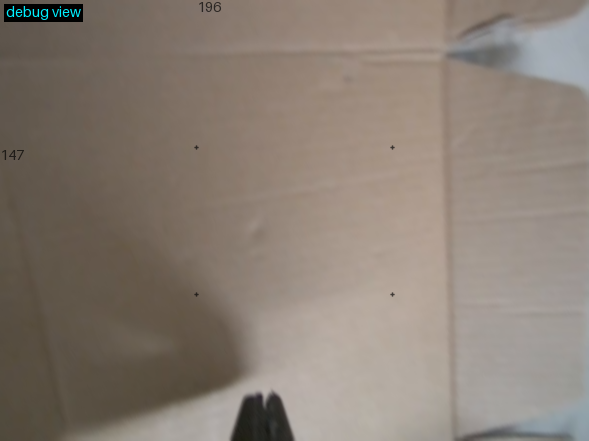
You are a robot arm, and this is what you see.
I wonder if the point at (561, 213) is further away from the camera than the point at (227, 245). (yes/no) Yes.
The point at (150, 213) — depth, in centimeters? Approximately 9.3 cm.
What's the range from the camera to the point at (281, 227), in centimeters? Close to 11.1 cm.
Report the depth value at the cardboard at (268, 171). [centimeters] Maybe 10.7 cm.
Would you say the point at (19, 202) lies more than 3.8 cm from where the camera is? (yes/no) Yes.
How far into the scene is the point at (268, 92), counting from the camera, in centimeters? The camera is 10.4 cm from the point at (268, 92).
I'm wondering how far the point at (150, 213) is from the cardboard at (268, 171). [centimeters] Around 3.9 cm, point to point.
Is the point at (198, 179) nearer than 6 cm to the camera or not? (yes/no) No.
